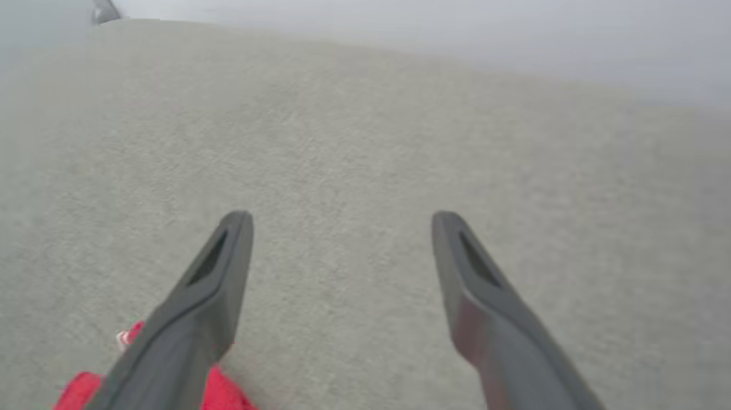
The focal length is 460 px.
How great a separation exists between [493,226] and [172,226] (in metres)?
0.213

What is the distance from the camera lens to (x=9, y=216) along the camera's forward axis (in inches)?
13.34

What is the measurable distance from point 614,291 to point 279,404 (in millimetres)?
183

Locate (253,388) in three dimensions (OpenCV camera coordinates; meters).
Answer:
(-0.058, 0.094, 0.232)

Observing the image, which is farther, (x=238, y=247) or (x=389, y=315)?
(x=389, y=315)

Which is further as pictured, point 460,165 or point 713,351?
point 460,165

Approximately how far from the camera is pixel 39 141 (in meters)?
0.403

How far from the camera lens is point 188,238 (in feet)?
0.985

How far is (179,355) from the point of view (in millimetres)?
70

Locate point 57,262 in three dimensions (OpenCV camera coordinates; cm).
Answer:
(-21.4, 4.0, 30.1)

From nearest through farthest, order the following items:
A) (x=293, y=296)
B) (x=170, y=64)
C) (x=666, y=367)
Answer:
(x=666, y=367), (x=293, y=296), (x=170, y=64)

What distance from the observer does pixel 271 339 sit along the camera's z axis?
0.247 metres

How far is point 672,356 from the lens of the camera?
0.222 meters

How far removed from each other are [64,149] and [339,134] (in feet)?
0.821

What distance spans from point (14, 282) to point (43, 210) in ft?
0.215

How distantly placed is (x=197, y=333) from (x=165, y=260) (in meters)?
0.239

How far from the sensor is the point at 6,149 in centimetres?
40.3

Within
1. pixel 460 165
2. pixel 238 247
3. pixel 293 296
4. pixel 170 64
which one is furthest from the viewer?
pixel 170 64

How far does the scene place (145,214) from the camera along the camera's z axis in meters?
0.319

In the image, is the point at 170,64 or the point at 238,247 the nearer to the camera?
the point at 238,247

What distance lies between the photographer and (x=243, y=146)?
356mm

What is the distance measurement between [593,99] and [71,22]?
37.67 inches

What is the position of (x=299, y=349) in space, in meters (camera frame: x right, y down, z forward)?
(-0.035, 0.077, 0.242)
